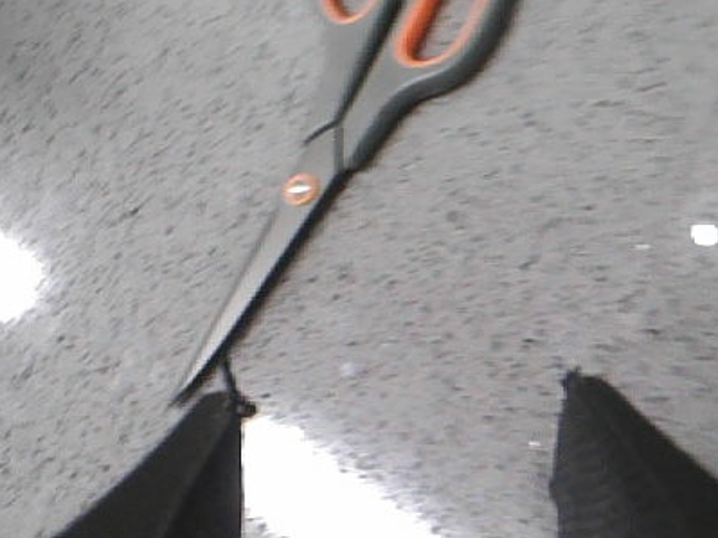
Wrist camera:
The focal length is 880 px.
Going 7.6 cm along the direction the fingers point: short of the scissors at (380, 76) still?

yes

